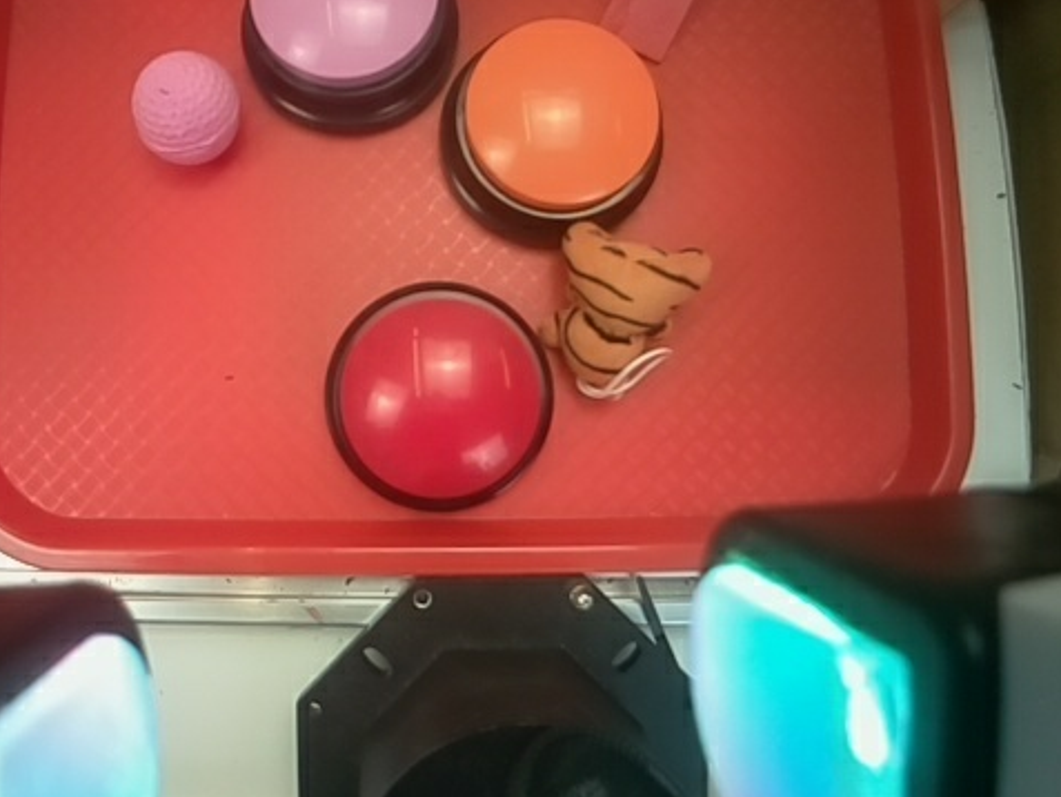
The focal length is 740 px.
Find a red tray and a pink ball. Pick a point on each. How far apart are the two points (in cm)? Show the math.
Red tray: at (23, 421), depth: about 28.7 cm
Pink ball: at (185, 110), depth: about 26.5 cm
Offset across the image: about 13.7 cm
Depth offset = 28.7 - 26.5 = 2.2 cm
Straight-line distance = sqrt(offset across the image^2 + depth offset^2) = sqrt(13.7^2 + 2.2^2) = 13.9 cm
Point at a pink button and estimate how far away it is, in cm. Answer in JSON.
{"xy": [348, 7], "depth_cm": 26.3}
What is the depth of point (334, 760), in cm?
26.3
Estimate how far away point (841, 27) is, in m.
0.310
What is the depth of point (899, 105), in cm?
30.5
